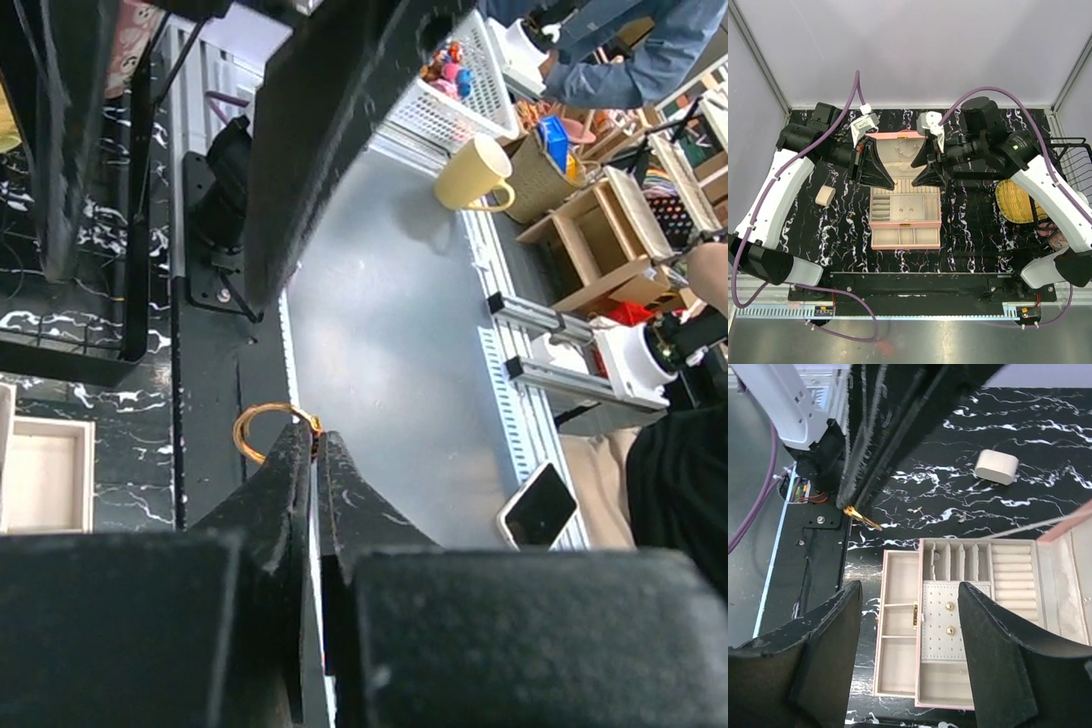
camera range to the point at (x=545, y=395) (inches): 36
the point at (x=545, y=395) to the point at (x=592, y=123) straight line (inches): 104
range the point at (x=362, y=398) to the point at (x=306, y=120) (inches): 21
range to the point at (x=483, y=260) (inches): 38
range to the point at (x=306, y=120) (inches): 6
the point at (x=488, y=184)–the point at (x=483, y=260) distance (inches): 5
the point at (x=488, y=184) distance from viewpoint (inches): 36
